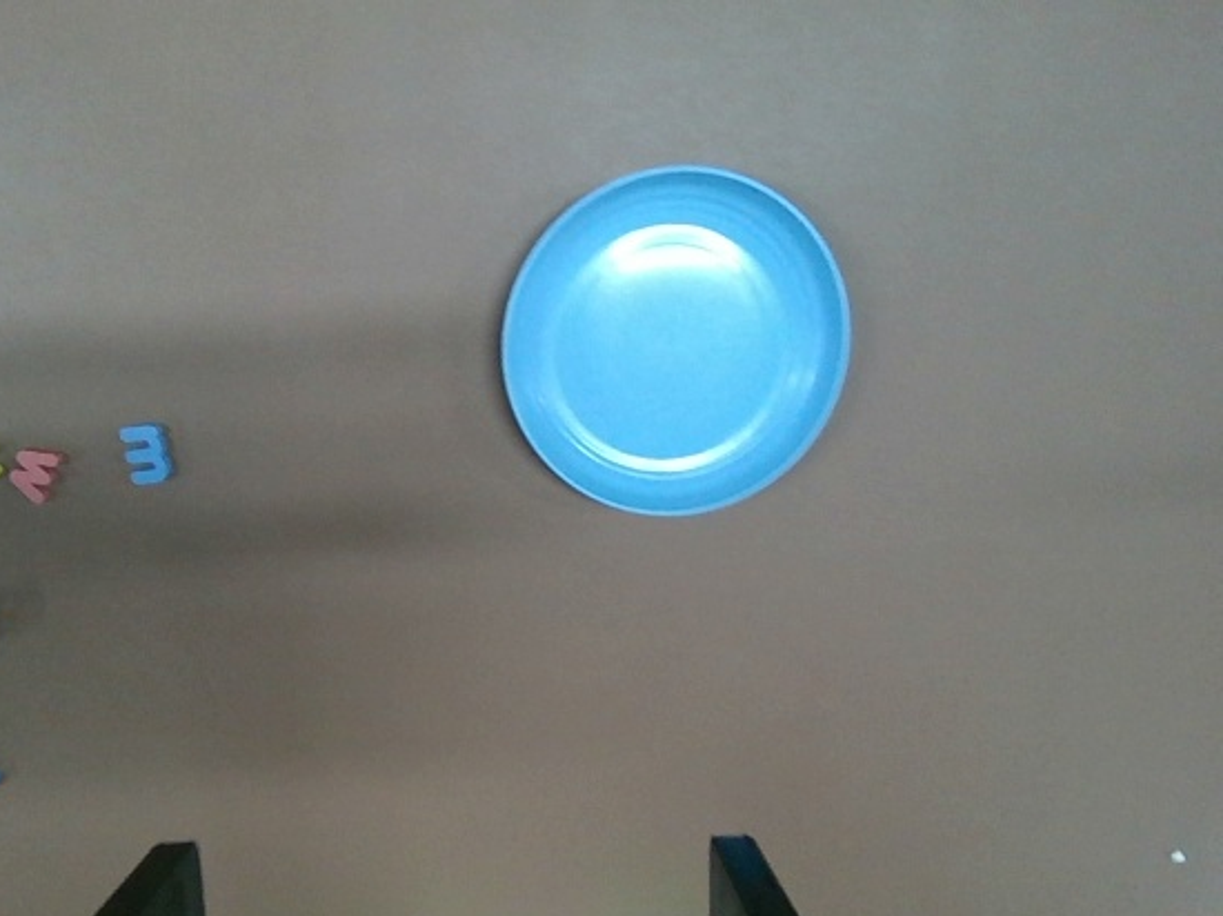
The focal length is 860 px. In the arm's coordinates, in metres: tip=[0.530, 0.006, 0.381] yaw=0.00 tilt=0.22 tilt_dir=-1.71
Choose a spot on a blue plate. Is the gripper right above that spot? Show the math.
Blue plate: pixel (679, 343)
Where the gripper would land: (510, 428)
Gap right in the picture ~ 0.100 m
Gap up in the picture ~ 0.051 m
Picture right, in the arm's axes = (cos(yaw), sin(yaw)) = (cos(0.00), sin(0.00)) = (1.000, 0.000)
Picture up, in the arm's axes = (-sin(yaw), cos(yaw)) = (0.000, 1.000)
Move = gap right * picture right + gap up * picture up = 0.100 * (1.000, 0.000) + 0.051 * (0.000, 1.000) = (0.100, 0.051) m
New position = tip + move = (0.530, 0.006) + (0.100, 0.051) = (0.630, 0.057) m
Distance to move = sqrt(0.100**2 + 0.051**2) = 0.112 m
Lined up (within 0.02 m)? 0.112 >= 0.02, so no
